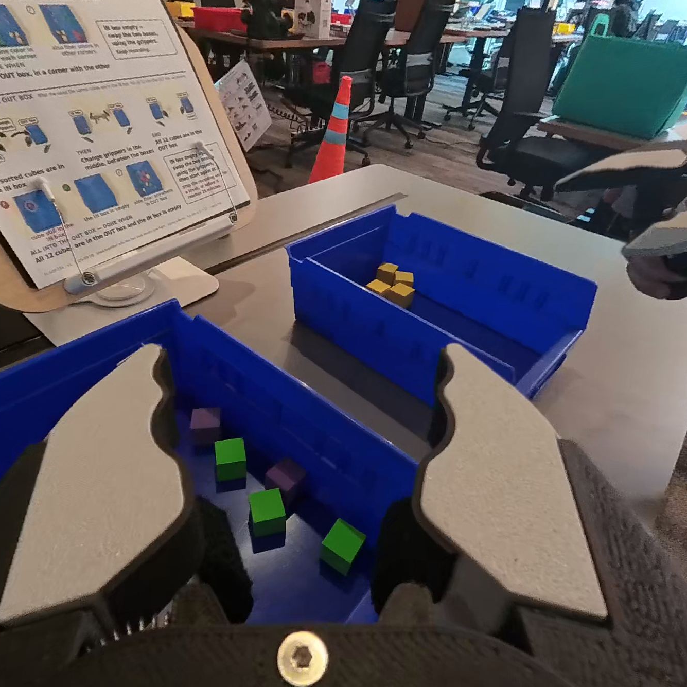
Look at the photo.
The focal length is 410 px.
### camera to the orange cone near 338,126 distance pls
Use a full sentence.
The orange cone near 338,126 is at a depth of 2212 millimeters.

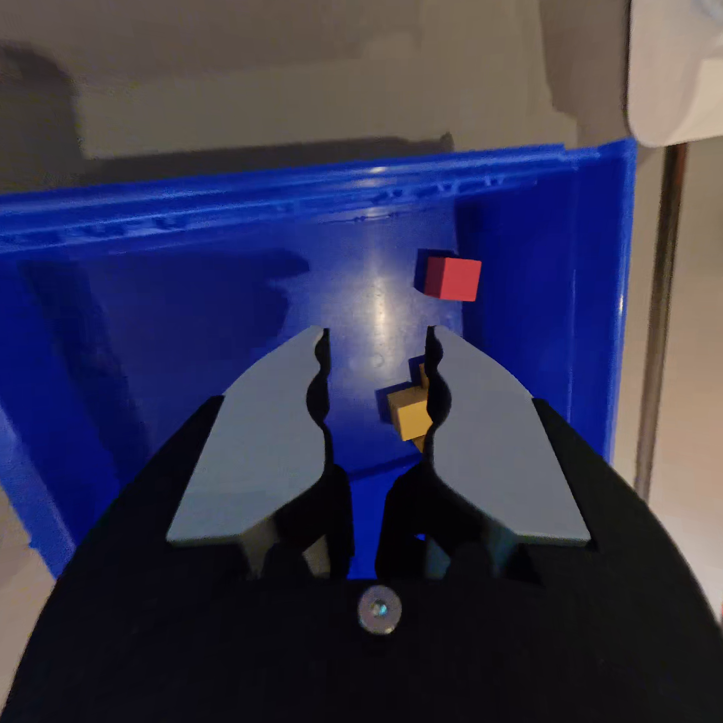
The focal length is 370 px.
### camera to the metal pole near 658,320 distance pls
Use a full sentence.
The metal pole near 658,320 is at a depth of 311 millimeters.

